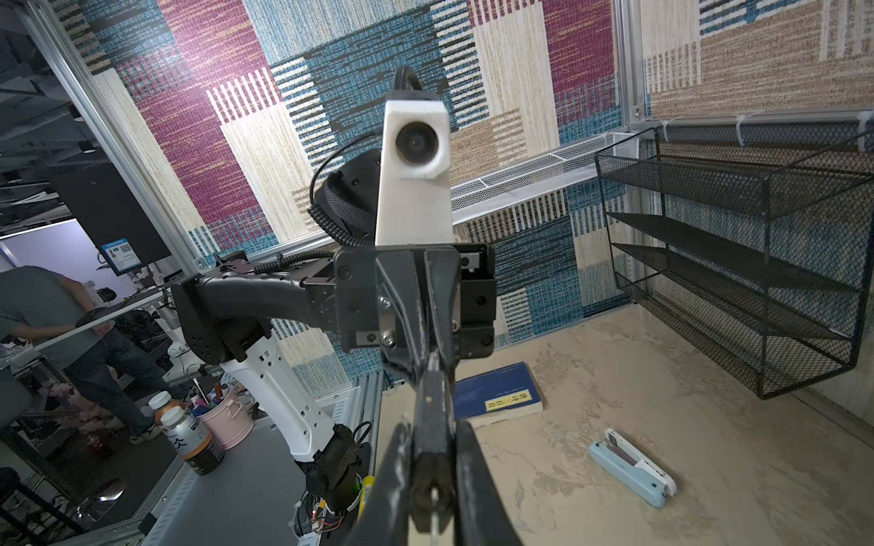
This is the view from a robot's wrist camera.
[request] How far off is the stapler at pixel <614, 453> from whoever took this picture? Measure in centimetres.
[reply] about 46.0 centimetres
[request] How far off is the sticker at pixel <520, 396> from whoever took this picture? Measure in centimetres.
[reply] about 61.9 centimetres
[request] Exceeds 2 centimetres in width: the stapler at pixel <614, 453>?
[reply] yes
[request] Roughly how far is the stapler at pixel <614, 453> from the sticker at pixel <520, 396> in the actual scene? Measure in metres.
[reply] about 0.187 metres
